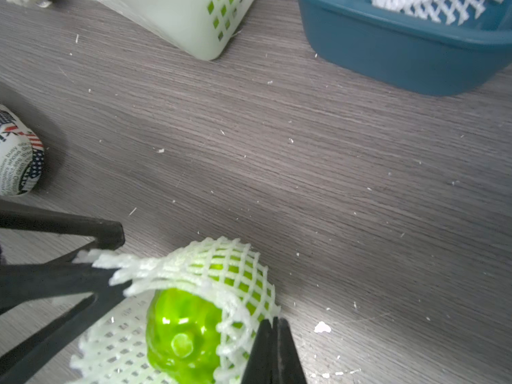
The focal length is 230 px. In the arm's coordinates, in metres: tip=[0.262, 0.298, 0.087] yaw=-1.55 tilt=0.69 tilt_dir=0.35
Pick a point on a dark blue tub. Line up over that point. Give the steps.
Dark blue tub: at (438, 59)
Spot straight below the gripper: (303, 294)
Gap right in the image ≈ 0.079 m
Gap up in the image ≈ 0.121 m
Image right, in the arm's axes = (cos(yaw), sin(yaw)) = (cos(-1.55), sin(-1.55)) = (0.021, -1.000)
Image up, in the arm's axes = (-sin(yaw), cos(yaw)) = (1.000, 0.021)
Move = gap right × image right + gap up × image up = 0.079 × (0.021, -1.000) + 0.121 × (1.000, 0.021) = (0.123, -0.076) m
New position = tip + move = (0.262, 0.298) + (0.123, -0.076) = (0.385, 0.222) m
Length of the move = √(0.123² + (-0.076)²) = 0.145 m
Lined up before the move (within 0.02 m)? 0.145 ≥ 0.02, so no
